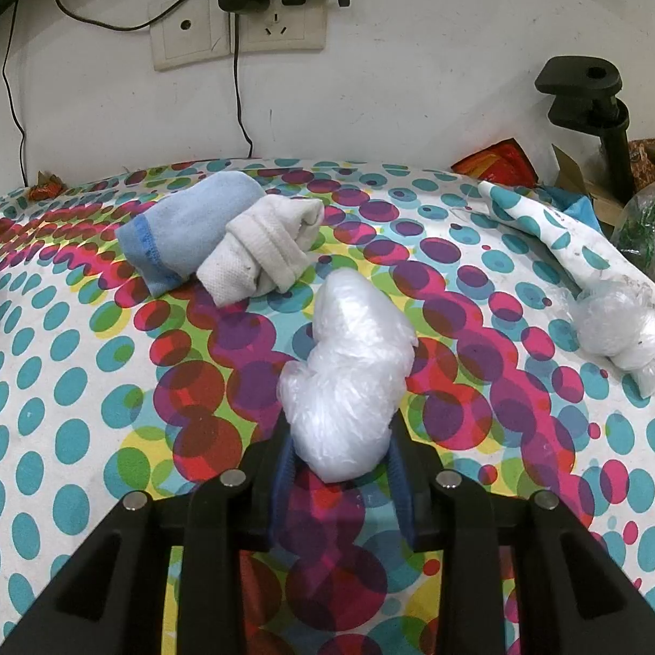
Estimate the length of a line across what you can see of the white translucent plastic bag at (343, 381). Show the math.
Physical span ≈ 6.6 cm
Edge pixels: (315, 472), (373, 286)
Apparent span = √((373 - 315)² + (472 - 286)²) = 195 px
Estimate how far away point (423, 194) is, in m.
0.256
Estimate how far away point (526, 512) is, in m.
0.065
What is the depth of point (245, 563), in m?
0.092
